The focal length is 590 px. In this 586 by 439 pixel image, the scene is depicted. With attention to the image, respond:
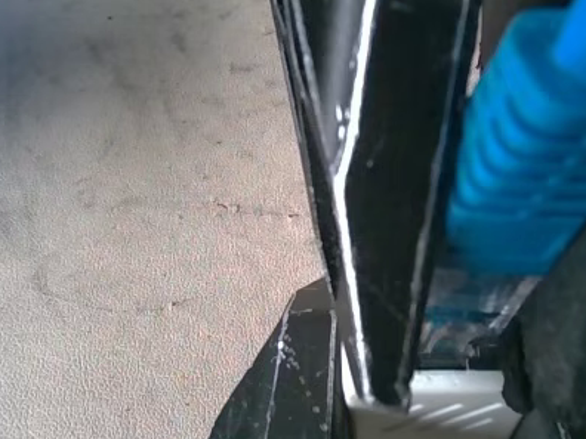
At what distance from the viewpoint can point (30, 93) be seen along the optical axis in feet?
0.453

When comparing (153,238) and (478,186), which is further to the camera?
(153,238)

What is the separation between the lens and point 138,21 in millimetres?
152

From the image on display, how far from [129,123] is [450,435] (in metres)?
0.094

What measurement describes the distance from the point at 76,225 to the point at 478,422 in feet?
0.270

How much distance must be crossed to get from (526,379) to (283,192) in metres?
0.066

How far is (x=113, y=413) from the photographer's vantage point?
9.4 cm

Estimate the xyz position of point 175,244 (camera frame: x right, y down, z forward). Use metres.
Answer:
(-0.022, 0.005, 0.112)

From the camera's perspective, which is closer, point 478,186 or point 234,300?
point 478,186

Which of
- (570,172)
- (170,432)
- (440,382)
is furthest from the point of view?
(170,432)

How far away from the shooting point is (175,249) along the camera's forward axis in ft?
0.367

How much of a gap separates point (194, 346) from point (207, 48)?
0.078 metres

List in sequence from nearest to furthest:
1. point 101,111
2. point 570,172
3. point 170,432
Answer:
point 570,172 < point 170,432 < point 101,111

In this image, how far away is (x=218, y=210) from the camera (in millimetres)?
117

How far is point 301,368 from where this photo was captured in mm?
77

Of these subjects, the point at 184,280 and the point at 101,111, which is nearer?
the point at 184,280

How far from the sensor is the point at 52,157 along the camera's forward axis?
0.416 feet

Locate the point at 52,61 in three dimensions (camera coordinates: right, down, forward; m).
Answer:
(-0.055, -0.036, 0.144)

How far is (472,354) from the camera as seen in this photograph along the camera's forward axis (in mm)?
68

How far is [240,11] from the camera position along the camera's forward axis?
0.154 m

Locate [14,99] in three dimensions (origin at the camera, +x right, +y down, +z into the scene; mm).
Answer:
(-61, -26, 137)

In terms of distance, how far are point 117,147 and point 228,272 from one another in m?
0.040
